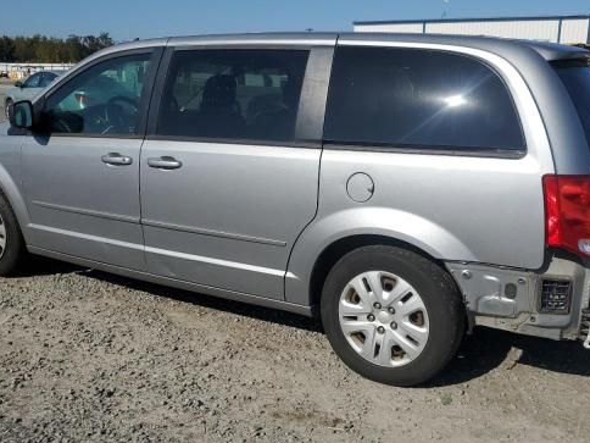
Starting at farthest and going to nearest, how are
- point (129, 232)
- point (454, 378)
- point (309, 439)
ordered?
point (129, 232) → point (454, 378) → point (309, 439)

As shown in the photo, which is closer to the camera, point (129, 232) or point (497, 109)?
point (497, 109)

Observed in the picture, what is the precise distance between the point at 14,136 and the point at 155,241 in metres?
1.57

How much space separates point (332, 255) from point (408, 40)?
125 cm

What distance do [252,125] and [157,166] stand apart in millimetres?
698

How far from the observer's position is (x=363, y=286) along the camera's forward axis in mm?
3621

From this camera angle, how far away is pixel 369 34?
3799 mm

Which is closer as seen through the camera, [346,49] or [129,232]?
[346,49]

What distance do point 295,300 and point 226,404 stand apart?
755 mm

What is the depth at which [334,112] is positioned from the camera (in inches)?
147

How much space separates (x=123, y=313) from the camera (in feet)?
15.4

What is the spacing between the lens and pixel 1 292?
5.07 m

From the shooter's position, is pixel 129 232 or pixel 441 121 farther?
pixel 129 232

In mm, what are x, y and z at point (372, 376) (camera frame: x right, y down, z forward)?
(426, 851, 3702)

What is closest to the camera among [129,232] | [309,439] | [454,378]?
[309,439]

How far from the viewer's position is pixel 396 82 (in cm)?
358

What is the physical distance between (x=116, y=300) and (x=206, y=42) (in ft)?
6.43

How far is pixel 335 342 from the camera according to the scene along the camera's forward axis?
150 inches

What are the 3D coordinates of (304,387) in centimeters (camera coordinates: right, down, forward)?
(5, 90, 368)

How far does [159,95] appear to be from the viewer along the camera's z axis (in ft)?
14.4

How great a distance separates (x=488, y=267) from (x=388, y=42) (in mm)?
1347

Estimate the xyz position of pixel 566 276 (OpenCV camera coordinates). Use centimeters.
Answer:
(129, 26, 317)

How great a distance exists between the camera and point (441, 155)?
11.0ft
